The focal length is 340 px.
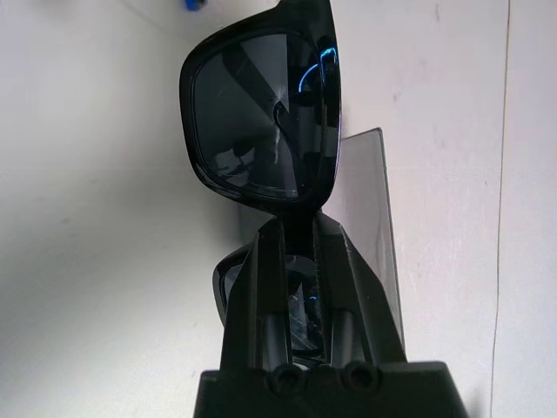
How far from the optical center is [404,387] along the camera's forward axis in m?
0.06

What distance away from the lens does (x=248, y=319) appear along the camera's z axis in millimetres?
85

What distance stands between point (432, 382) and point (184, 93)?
0.12 m

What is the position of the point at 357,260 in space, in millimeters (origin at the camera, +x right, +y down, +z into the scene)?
(25, 15, 101)

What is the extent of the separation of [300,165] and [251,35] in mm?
47

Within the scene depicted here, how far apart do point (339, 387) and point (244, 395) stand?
0.67 inches

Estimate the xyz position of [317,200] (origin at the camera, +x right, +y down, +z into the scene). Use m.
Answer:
(0.016, -0.003, 0.127)

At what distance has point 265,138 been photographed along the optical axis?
0.13 metres

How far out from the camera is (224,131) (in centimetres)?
12.9

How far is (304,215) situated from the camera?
13.0 centimetres

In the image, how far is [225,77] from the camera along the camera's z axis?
0.12 m

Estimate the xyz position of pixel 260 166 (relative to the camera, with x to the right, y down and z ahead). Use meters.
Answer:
(-0.005, -0.016, 0.131)

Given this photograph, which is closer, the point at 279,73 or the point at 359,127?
the point at 279,73

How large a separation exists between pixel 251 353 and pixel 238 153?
0.08 metres

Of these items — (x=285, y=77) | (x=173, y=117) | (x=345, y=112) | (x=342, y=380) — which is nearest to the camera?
(x=342, y=380)

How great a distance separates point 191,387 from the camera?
21.0 centimetres

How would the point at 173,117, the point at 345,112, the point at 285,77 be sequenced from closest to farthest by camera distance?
the point at 285,77
the point at 173,117
the point at 345,112

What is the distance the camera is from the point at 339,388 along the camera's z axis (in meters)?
0.06

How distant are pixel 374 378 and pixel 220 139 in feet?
0.32

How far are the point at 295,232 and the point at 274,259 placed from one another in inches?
1.17

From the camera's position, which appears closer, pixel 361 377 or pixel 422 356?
pixel 361 377

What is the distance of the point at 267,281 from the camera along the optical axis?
95 mm

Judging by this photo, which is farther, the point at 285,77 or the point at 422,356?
the point at 422,356
